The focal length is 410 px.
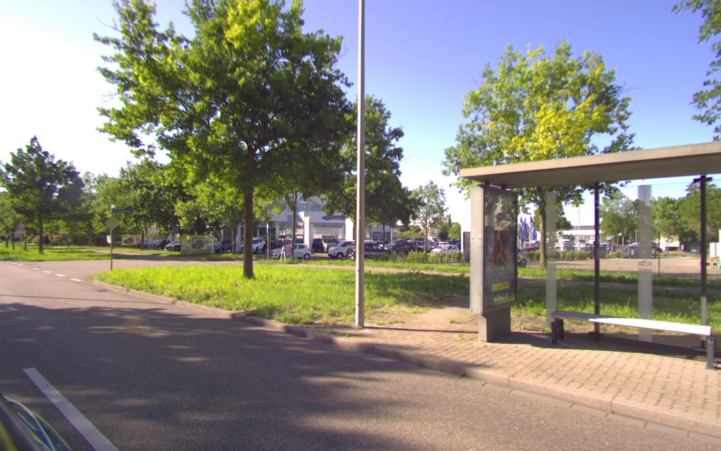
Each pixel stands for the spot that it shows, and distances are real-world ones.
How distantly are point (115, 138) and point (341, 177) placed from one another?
6715 millimetres

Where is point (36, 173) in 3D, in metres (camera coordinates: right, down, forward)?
(-31.28, -4.89, 39.99)

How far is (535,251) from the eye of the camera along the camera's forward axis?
42.2 metres

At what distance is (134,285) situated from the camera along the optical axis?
520 inches

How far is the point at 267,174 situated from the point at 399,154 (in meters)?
15.8

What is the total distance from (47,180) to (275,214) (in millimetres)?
26494

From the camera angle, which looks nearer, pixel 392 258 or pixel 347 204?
pixel 347 204

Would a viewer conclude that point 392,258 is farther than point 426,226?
No

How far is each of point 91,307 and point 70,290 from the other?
4756mm

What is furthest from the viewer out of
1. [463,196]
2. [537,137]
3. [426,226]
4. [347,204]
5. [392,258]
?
[426,226]

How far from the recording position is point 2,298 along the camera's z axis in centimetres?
1095

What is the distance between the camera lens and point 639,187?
572cm

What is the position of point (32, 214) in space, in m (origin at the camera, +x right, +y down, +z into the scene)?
(-30.94, -1.00, 39.02)

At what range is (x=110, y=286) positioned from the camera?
13.9 metres

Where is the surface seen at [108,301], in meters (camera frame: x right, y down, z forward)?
(-6.69, 1.96, 10.93)

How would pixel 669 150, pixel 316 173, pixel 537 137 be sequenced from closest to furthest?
pixel 669 150 → pixel 316 173 → pixel 537 137

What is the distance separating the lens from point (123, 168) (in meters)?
50.6

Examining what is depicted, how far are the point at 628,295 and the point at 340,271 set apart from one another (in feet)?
38.1

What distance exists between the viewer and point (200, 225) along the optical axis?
141 ft

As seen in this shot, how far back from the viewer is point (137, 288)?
41.0 feet

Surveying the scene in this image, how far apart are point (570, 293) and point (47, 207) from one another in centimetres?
4461

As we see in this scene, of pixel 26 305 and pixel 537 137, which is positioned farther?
pixel 537 137

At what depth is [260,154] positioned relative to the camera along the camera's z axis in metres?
13.9
